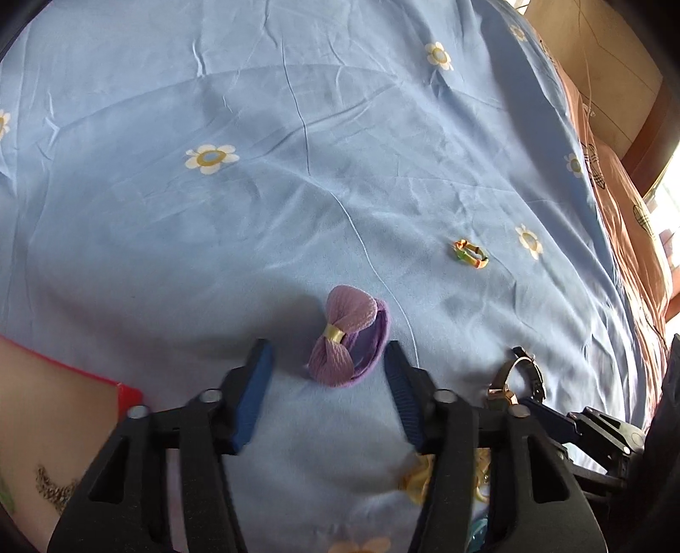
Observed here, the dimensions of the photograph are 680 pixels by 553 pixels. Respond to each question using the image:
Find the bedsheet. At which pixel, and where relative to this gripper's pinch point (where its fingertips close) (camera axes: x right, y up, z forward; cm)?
(297, 179), offset (-2.3, 11.0, 5.5)

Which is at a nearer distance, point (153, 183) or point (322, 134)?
point (153, 183)

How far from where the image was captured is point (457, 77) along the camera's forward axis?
257mm

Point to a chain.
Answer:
(53, 488)

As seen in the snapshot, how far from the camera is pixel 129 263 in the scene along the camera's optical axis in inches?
5.10

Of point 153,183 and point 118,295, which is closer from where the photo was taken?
point 118,295

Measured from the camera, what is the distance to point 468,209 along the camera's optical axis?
0.225 meters

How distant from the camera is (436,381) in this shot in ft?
0.438

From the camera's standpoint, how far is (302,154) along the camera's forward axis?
204 millimetres

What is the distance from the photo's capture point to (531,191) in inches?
12.13

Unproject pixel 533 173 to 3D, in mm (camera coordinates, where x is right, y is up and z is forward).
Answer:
(344, 178, 313)

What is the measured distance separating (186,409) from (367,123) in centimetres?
28.2

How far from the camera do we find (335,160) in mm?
208

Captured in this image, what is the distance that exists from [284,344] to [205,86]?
25.7 cm

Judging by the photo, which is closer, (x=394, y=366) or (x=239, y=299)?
(x=394, y=366)

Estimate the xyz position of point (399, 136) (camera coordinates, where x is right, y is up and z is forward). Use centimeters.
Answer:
(7.8, 15.6, 24.8)

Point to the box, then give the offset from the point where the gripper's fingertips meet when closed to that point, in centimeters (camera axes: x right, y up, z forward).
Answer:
(127, 393), offset (-9.8, -2.1, -3.9)

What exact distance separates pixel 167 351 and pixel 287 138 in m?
0.194

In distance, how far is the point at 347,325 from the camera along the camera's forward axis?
0.116 metres

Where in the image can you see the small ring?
(469, 254)

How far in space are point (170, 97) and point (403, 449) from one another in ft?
1.138
